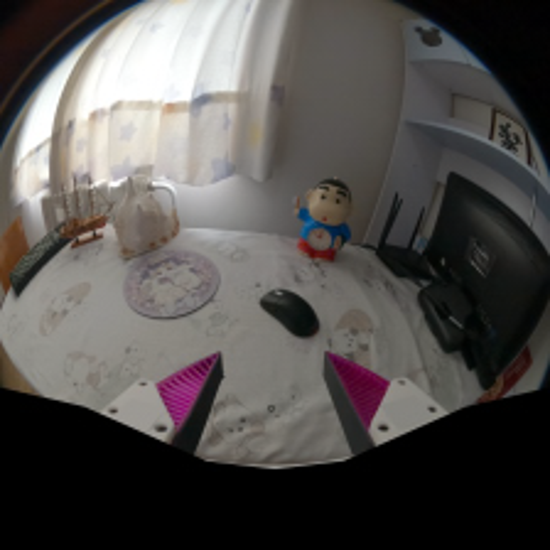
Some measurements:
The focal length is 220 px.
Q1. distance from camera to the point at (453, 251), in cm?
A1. Somewhere near 45.9 cm.

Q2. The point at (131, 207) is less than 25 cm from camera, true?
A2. No

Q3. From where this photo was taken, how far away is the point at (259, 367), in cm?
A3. Approximately 31.9 cm.

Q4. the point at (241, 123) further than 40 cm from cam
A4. Yes

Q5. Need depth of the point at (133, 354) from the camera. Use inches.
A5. Maybe 10.9 in.

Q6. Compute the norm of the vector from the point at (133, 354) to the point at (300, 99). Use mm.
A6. Looks like 892 mm.

